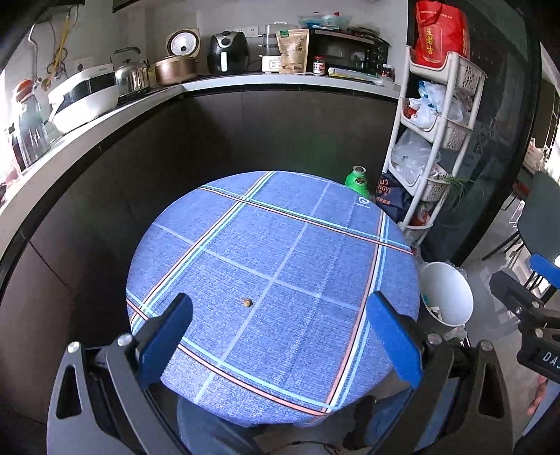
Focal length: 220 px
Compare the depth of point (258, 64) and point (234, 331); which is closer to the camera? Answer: point (234, 331)
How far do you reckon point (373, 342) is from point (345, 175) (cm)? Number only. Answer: 122.0
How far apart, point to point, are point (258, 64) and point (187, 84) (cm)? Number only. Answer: 50.4
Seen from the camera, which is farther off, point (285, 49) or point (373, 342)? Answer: point (285, 49)
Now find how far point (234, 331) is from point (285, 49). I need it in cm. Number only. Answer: 132.1
